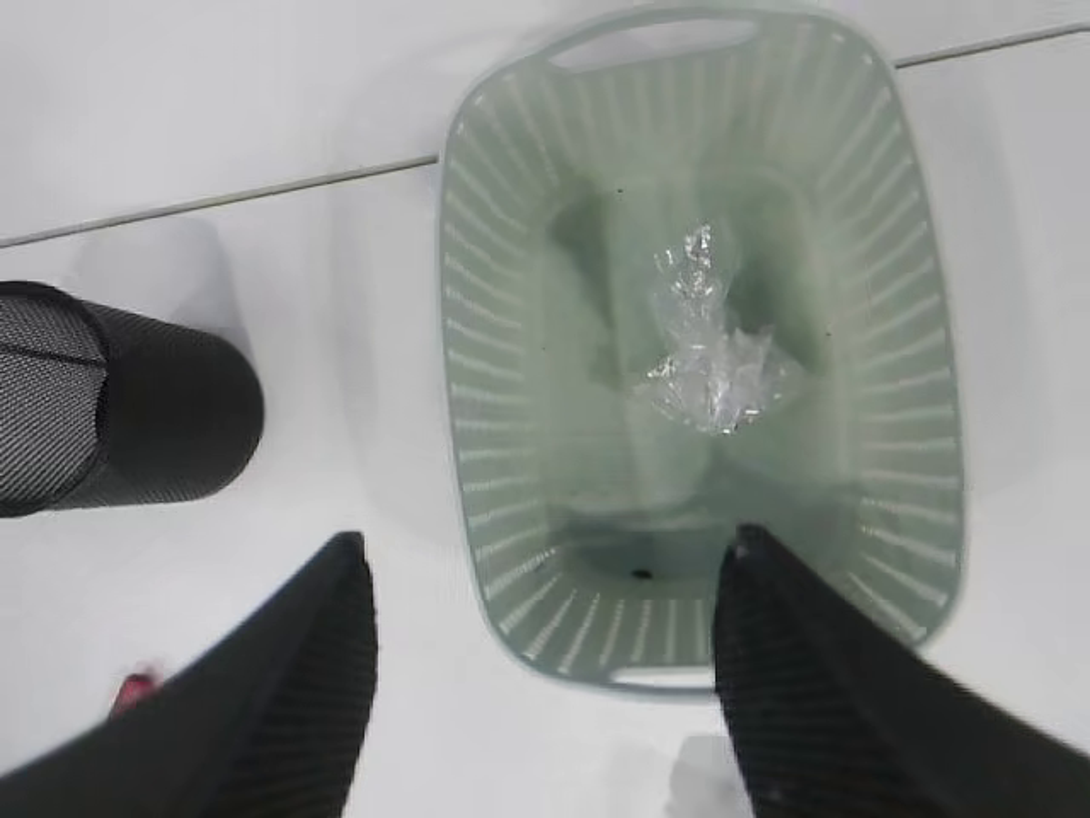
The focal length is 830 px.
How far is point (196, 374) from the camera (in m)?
0.334
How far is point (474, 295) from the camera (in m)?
0.307
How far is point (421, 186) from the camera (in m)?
0.377
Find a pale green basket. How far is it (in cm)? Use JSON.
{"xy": [656, 123], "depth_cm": 32.5}
